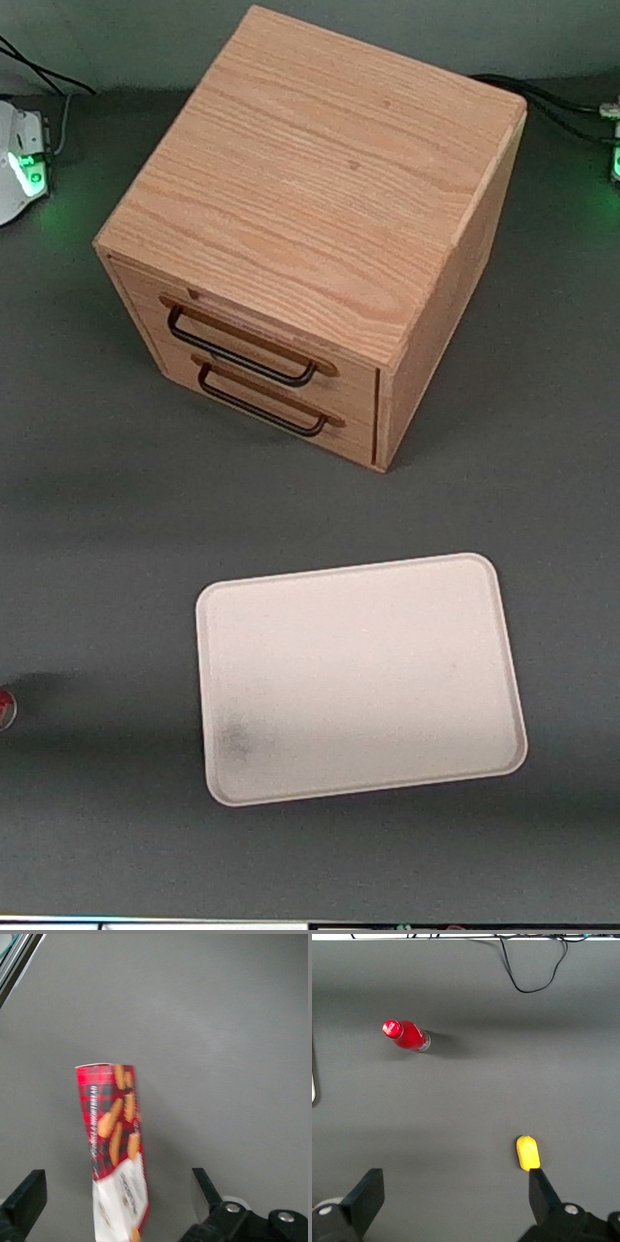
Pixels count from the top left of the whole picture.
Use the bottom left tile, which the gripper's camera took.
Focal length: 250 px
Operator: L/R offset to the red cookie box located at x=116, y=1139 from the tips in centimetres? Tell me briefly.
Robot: Something like 1.0 cm left.
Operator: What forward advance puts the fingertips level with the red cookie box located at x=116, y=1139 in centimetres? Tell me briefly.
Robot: 13.6 cm ahead.
